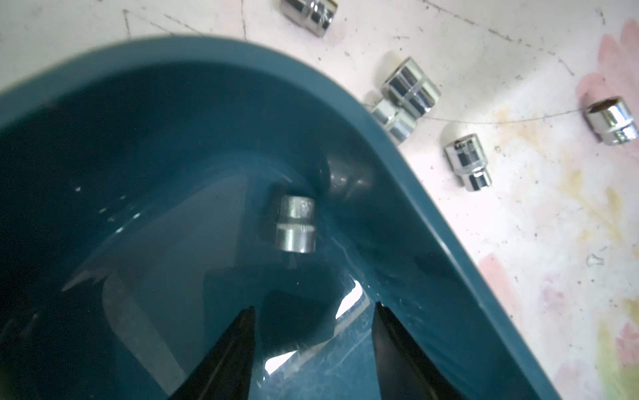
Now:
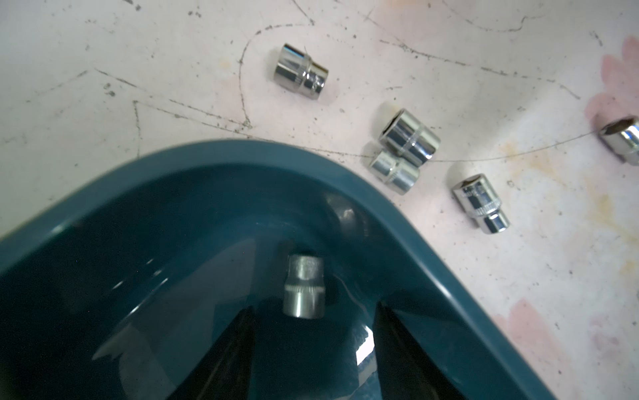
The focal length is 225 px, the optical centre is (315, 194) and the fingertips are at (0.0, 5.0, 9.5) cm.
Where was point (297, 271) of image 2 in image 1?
[289, 211]
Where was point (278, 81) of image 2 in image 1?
[283, 10]
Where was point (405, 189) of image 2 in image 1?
[401, 139]
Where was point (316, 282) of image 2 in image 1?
[308, 221]
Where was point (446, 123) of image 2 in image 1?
[447, 82]
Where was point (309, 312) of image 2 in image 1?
[300, 247]
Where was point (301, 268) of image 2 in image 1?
[293, 207]
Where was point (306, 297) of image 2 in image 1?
[298, 234]
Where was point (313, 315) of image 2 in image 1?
[304, 250]
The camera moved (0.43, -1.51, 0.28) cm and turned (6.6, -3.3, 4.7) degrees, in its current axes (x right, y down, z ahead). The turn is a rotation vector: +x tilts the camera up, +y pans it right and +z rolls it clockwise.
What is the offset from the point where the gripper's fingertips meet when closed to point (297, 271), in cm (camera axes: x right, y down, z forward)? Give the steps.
Match in image 1: (289, 211)
Lens distortion: small, but non-square pixels can throw off triangulation
Estimated depth ≈ 9.8 cm
Right of the camera ≈ -0.8 cm
Down from the camera ≈ 3.2 cm
From the fingertips = (right, down, depth) - fingertips = (-0.8, 3.2, 9.8) - (0.0, 5.0, 9.5) = (-0.8, -1.8, 0.3) cm
Between the fingers? maybe
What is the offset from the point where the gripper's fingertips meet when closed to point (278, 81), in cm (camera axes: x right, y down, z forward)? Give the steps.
Match in image 1: (283, 10)
Lens distortion: small, but non-square pixels can throw off triangulation
Estimated depth ≈ 11.8 cm
Right of the camera ≈ -1.9 cm
Down from the camera ≈ -5.5 cm
From the fingertips = (right, down, depth) - fingertips = (-1.9, -5.5, 11.8) - (0.0, 5.0, 9.5) = (-1.9, -10.5, 2.3) cm
Between the fingers? no
